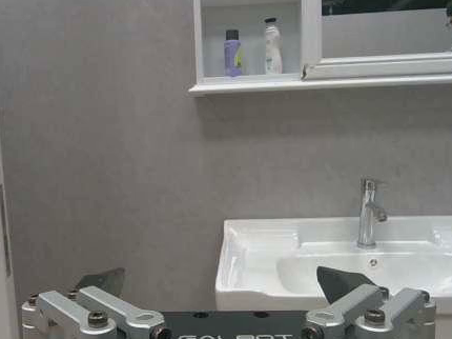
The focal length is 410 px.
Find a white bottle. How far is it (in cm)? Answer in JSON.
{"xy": [272, 35], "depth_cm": 105.4}
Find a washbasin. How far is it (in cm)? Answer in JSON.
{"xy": [269, 258], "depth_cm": 105.2}
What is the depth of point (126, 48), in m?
1.173
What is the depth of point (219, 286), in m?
0.722
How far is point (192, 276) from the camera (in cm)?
124.3
